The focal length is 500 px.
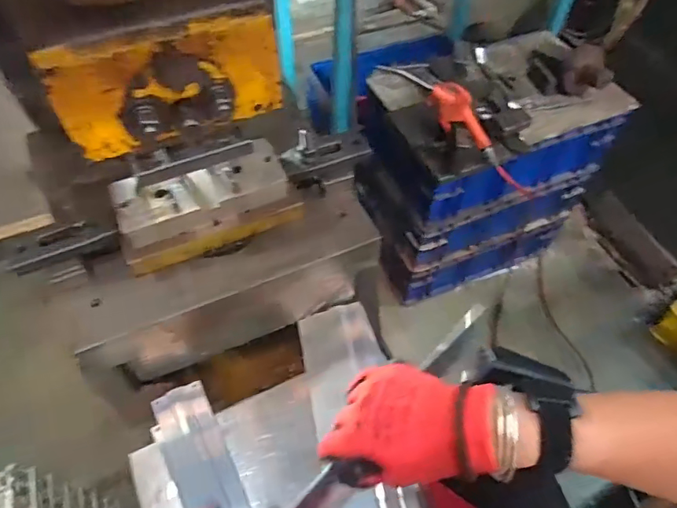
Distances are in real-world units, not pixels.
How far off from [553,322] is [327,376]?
2.869 feet

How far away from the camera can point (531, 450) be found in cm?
32.5

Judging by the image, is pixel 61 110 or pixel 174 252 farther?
pixel 174 252

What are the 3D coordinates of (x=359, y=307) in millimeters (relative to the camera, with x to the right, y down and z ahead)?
(30, 75, 696)

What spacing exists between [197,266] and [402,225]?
2.128ft

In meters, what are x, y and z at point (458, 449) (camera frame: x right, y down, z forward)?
(0.080, 0.130, 0.331)

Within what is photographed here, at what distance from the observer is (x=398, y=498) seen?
1.843ft

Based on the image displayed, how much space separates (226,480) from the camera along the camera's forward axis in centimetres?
58.6

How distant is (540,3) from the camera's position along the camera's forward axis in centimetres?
137.4

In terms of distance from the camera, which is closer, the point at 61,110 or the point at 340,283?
the point at 61,110

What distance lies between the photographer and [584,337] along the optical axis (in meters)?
1.306

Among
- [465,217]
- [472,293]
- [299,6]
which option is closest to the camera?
[465,217]

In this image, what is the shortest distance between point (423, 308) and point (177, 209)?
90.3cm

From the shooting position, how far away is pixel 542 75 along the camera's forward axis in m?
1.028

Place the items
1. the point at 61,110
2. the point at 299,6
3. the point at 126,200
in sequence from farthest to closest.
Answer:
1. the point at 299,6
2. the point at 126,200
3. the point at 61,110

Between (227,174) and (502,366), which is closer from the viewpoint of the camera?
(502,366)

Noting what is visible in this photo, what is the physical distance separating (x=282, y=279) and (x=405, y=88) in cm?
53.6

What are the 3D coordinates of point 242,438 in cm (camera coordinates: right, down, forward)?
(-11.8, 22.8, 61.8)

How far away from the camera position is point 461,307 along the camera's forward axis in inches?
52.40

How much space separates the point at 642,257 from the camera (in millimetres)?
1346

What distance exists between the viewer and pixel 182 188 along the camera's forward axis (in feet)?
1.845

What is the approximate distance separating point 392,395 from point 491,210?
32.67 inches

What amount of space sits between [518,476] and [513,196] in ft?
2.202
